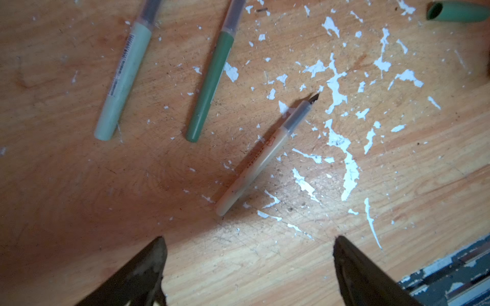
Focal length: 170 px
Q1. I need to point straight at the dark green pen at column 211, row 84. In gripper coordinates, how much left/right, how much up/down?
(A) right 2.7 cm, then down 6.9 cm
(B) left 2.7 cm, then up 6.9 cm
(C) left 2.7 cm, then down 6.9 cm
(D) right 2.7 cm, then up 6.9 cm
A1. B

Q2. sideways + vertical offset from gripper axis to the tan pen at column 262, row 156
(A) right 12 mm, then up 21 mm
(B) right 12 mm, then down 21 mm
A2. A

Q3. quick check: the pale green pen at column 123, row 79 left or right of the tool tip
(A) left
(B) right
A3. A

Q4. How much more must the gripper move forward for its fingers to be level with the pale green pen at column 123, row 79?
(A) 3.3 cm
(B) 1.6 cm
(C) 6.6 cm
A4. C

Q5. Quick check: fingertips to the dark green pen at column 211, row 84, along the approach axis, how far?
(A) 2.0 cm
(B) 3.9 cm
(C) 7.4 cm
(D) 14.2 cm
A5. C

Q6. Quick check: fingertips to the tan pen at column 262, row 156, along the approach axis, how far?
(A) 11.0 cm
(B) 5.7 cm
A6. B

